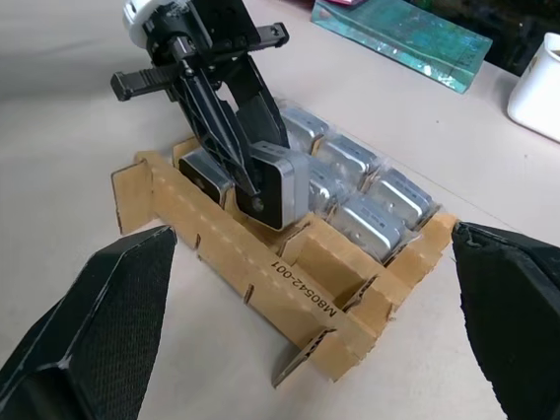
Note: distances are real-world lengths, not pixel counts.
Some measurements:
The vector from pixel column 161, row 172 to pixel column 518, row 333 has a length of 8.1in.
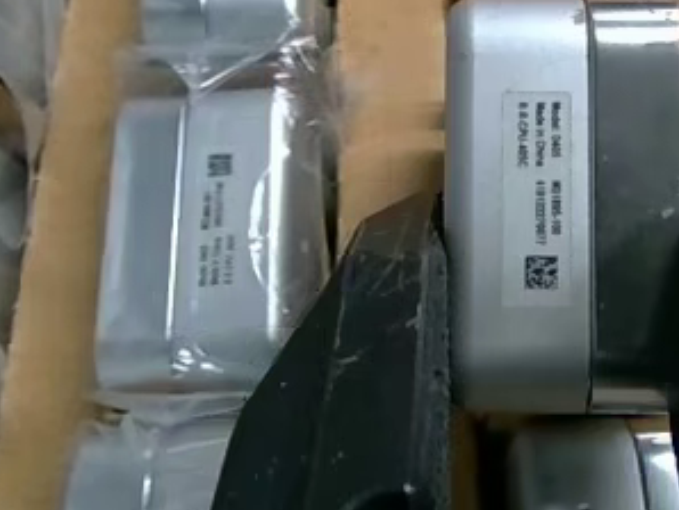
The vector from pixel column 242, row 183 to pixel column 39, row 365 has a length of 1.4in.
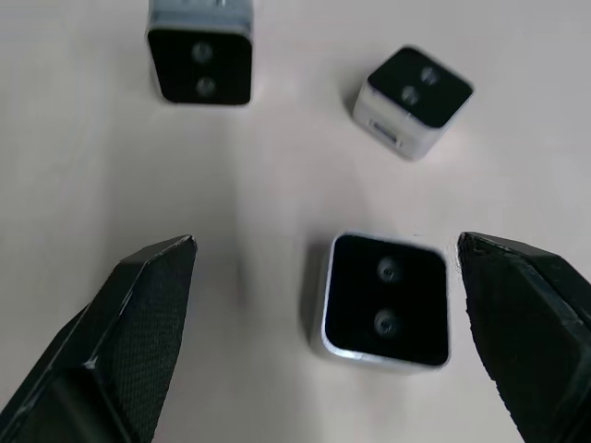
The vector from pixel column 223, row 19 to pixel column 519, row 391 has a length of 6.3in.
